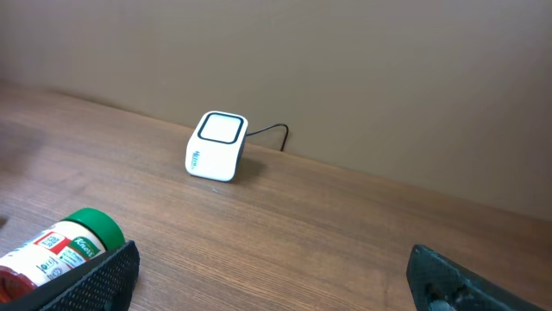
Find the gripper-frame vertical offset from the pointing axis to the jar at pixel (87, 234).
The up/down move of the end effector in its own frame that lines it up with the jar at pixel (87, 234) is 104 mm down.

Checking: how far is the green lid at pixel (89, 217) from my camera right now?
Somewhere near 274 mm.

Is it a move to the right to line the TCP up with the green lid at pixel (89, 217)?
Nope

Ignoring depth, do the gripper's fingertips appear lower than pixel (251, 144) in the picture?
Yep.

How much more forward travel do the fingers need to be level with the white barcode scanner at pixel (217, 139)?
The white barcode scanner at pixel (217, 139) is 390 mm ahead.

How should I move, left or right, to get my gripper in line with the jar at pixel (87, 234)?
For the jar at pixel (87, 234), it's left.

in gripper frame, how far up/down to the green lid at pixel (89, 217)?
The gripper's vertical error to the green lid at pixel (89, 217), expressed in its own frame, is 99 mm down.

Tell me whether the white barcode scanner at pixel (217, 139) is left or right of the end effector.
It's left for the white barcode scanner at pixel (217, 139).

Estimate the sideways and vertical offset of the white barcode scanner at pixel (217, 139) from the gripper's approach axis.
The sideways and vertical offset from the gripper's axis to the white barcode scanner at pixel (217, 139) is 101 mm left and 110 mm down.

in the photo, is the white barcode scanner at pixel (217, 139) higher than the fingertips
Yep.

